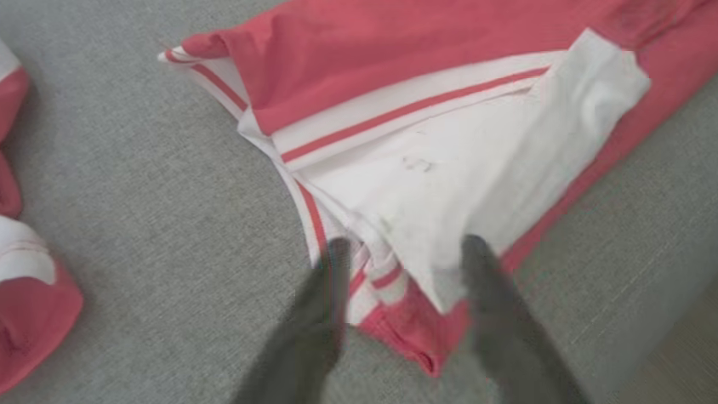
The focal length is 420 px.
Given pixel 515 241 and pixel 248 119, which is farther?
pixel 248 119

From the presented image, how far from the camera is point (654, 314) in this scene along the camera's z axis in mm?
176

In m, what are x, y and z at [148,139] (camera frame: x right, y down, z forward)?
(-0.093, -0.028, 0.192)

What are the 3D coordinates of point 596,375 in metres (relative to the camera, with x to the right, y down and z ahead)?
(0.099, 0.073, 0.168)

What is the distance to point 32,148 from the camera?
0.639 ft

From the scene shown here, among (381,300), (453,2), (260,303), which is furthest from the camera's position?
(453,2)

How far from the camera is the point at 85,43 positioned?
221mm

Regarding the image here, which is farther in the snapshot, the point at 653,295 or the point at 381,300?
the point at 653,295

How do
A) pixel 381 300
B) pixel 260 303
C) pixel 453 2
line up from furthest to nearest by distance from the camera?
1. pixel 453 2
2. pixel 260 303
3. pixel 381 300

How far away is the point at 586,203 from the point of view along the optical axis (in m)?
0.177

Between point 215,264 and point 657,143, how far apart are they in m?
0.207

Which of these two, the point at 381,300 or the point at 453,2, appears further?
the point at 453,2

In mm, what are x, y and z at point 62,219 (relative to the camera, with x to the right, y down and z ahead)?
(-120, 7, 180)

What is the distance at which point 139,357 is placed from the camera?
0.159 meters

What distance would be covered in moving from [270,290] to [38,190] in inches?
4.35

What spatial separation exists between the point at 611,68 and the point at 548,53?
0.031 meters

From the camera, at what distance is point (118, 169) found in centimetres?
18.6

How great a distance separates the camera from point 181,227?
17.5cm

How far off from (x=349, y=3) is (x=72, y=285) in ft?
0.501

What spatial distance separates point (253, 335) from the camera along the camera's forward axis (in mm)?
160

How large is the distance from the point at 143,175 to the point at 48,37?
0.113 metres

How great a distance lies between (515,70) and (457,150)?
0.185 feet

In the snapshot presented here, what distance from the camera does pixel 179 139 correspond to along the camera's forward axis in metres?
0.190
